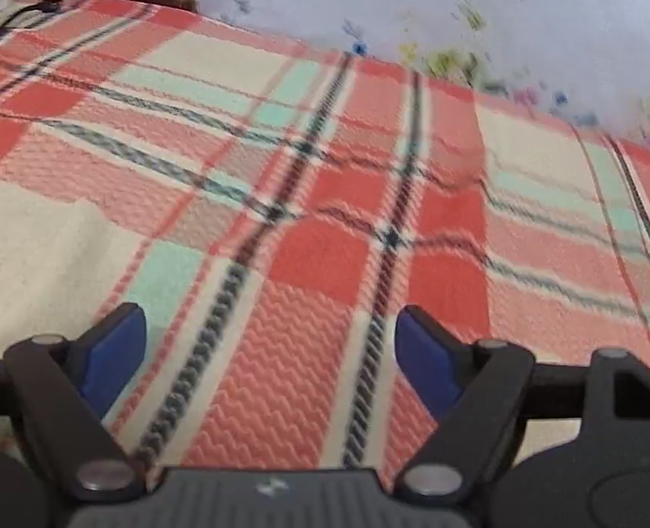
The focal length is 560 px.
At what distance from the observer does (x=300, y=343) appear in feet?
0.545

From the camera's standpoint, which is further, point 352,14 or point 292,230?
point 352,14

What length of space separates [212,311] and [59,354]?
0.075 m

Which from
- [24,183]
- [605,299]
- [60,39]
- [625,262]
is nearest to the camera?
[24,183]

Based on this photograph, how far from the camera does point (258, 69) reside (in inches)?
12.27

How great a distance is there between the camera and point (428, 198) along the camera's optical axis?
23.7 cm

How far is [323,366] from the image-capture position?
0.162 m

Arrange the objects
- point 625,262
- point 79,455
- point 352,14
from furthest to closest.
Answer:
point 352,14
point 625,262
point 79,455

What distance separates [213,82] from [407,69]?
0.489 feet

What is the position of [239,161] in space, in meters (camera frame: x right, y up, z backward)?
(-0.036, 0.043, -0.230)

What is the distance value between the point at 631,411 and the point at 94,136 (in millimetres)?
217

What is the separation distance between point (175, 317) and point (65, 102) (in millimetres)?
140

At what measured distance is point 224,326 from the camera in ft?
0.539

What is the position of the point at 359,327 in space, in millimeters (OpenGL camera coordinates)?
(11, -20, -176)

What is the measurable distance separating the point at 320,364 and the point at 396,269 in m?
0.053

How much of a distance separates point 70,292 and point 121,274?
0.018m

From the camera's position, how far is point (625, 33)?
0.346 metres

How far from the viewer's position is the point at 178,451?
13.0 centimetres

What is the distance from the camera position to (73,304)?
15.4 centimetres

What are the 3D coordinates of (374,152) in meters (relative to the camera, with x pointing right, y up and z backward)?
(0.024, 0.052, -0.259)

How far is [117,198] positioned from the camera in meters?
0.193

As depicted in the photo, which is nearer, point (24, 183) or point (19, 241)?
point (19, 241)

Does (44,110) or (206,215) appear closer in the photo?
(206,215)
